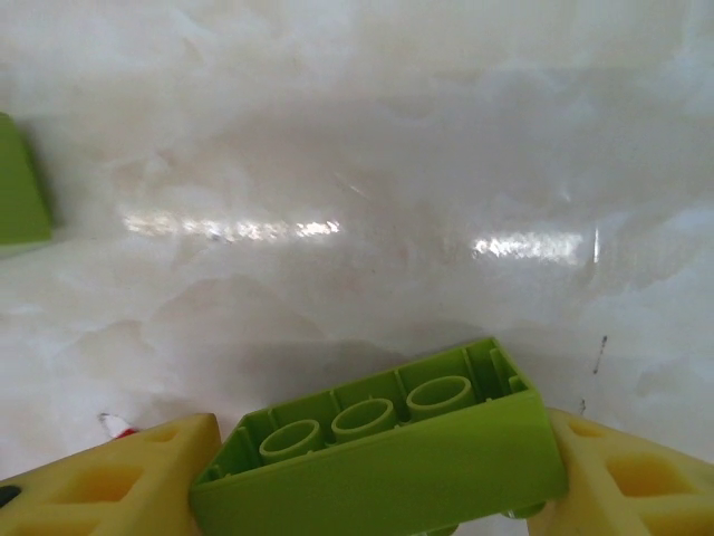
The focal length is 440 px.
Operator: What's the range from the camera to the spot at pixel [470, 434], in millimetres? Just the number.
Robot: 70
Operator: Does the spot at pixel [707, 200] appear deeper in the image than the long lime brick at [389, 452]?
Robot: Yes.
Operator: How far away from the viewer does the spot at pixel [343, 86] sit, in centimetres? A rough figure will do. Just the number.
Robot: 10
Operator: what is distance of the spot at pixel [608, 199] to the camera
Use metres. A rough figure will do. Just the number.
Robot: 0.10
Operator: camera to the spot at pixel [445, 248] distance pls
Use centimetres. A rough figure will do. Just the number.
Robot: 10
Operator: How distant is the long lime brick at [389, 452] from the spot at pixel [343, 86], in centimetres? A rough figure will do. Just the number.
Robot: 8
